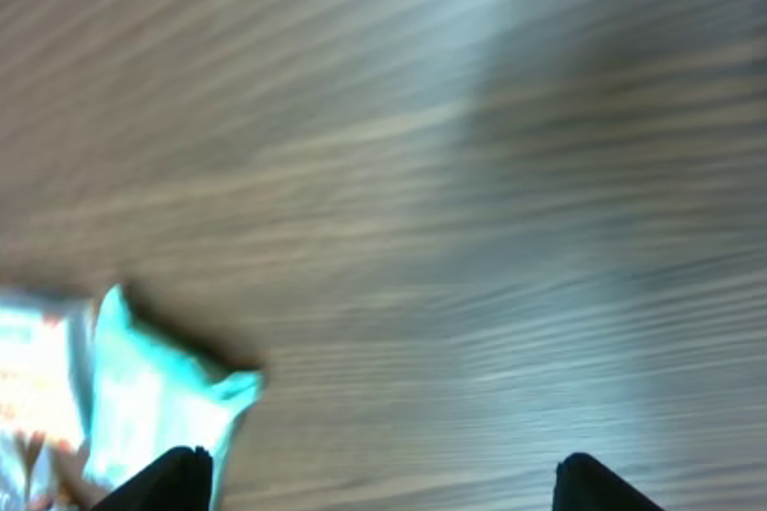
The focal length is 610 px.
- Is the green packet located at (x=162, y=408) still farther away than 8 in along the line the tool tip is pointing?
- no
- Test item: indicate whether the green packet located at (x=162, y=408) is located left or right of the gripper.
- Left, that's it.
